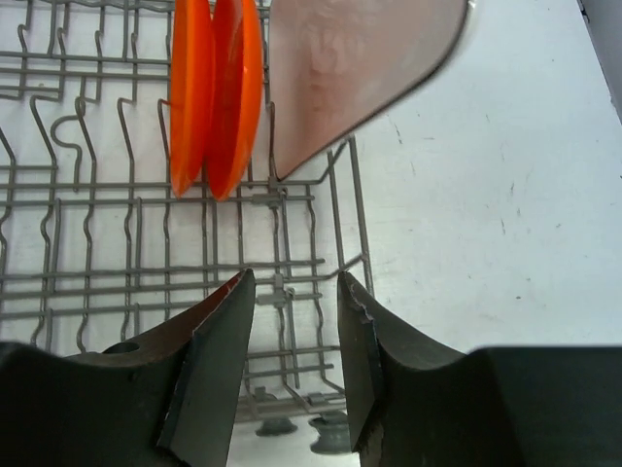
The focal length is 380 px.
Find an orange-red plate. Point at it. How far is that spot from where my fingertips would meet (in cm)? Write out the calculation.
Where the fingertips would meet: pixel (295, 281), depth ≈ 14.9 cm
Orange-red plate: pixel (236, 18), depth ≈ 20.2 cm
Forward = object depth - fingertip depth = 20.2 - 14.9 = 5.3 cm
Right of the fingertips ≈ -3.4 cm
Down from the fingertips ≈ -13.4 cm
Total distance = sqrt(forward^2 + right^2 + down^2) = sqrt(5.3^2 + (-3.4)^2 + (-13.4)^2) = 14.8 cm
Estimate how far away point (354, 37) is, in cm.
17.6
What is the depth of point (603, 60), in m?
0.462
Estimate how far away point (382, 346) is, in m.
0.077
